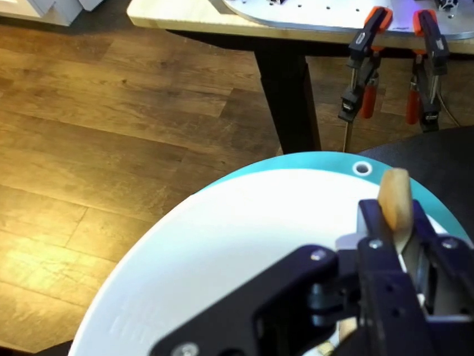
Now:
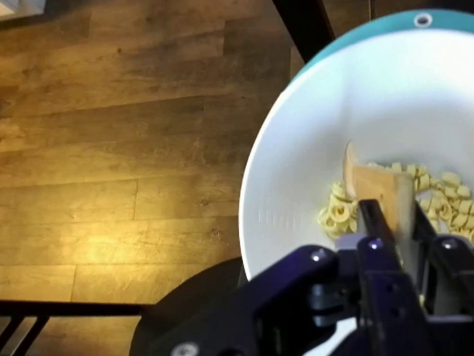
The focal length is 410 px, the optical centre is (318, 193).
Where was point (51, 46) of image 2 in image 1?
[61, 57]
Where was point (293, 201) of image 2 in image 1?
[171, 310]
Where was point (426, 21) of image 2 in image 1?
[365, 170]
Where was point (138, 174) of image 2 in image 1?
[90, 202]
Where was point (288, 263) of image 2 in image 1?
on the gripper
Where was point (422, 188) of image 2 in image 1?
hidden
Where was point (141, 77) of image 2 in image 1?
[134, 112]
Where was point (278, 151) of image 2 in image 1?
[169, 253]
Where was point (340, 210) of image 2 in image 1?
hidden
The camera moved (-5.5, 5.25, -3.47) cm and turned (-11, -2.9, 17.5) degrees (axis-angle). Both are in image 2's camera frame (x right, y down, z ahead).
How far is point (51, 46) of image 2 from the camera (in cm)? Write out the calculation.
Same point in image 1: (61, 57)
Lens distortion: small
Corrected for the turn = (61, 57) rotated by (11, 2.9, -17.5) degrees = (32, 57)
Parallax in x = 32 - 51 = -19 px
Pixels from centre = 32 - 318 = -286 px
Depth = (focal length * move right - pixels from centre * move ahead) / parallax = (410 * (-5.5) - (-286) * (-3.47)) / (-19) = (-2255 - 992.42) / (-19) = -3247.42 / (-19) = 170.9 cm
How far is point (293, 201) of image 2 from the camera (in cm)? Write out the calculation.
Same point in image 1: (171, 310)
Lens distortion: small
Corrected for the turn = (171, 310) rotated by (11, 2.9, -17.5) degrees = (227, 261)
Parallax in x = 227 - 293 = -66 px
Pixels from centre = 227 - 318 = -91 px
Depth = (focal length * move right - pixels from centre * move ahead) / parallax = (410 * (-5.5) - (-91) * (-3.47)) / (-66) = (-2255 - 315.77) / (-66) = -2570.77 / (-66) = 39.0 cm
